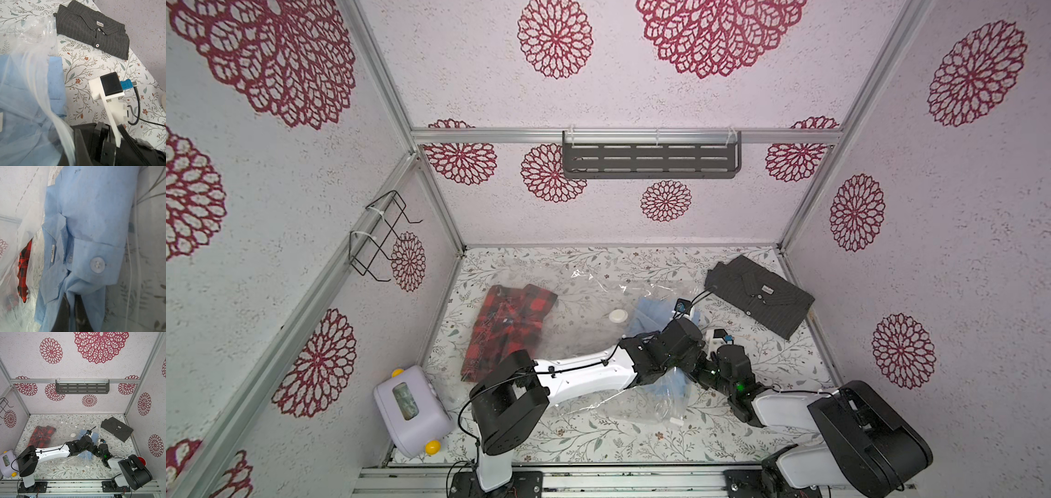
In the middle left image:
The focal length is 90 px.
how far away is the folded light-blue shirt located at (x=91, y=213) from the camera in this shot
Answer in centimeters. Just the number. 10.2
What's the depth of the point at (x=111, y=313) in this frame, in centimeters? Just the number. 11.7
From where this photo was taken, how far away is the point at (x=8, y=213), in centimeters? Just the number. 64.0
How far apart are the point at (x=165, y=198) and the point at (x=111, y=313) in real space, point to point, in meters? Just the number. 0.122
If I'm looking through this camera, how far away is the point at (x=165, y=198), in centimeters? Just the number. 8.8
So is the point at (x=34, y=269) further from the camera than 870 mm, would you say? no
